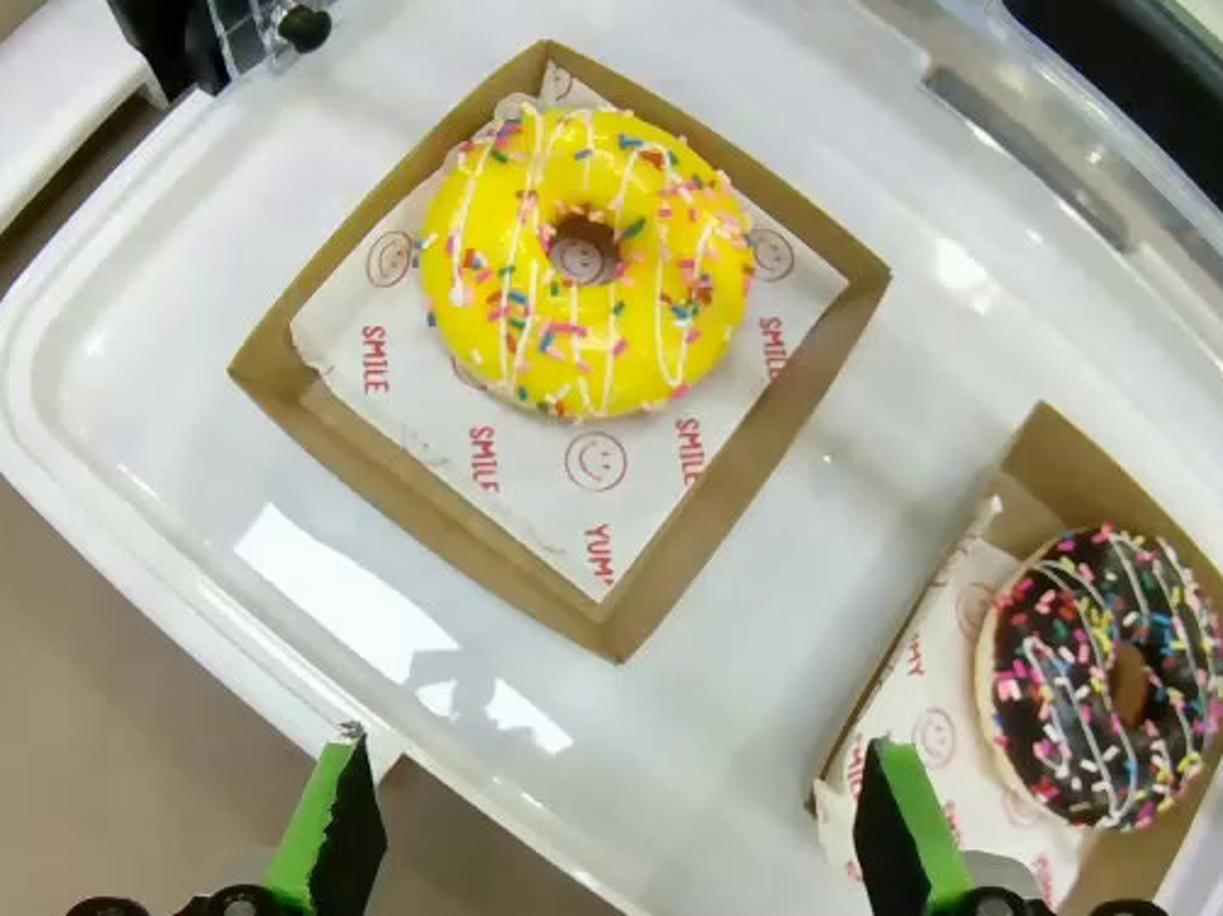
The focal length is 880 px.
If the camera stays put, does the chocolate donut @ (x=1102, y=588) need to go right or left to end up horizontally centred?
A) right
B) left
B
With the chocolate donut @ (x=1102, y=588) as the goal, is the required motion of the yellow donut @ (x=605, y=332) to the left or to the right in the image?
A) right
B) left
A
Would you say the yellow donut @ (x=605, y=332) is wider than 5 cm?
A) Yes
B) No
A
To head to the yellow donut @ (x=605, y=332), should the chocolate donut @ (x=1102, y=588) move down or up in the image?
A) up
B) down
A
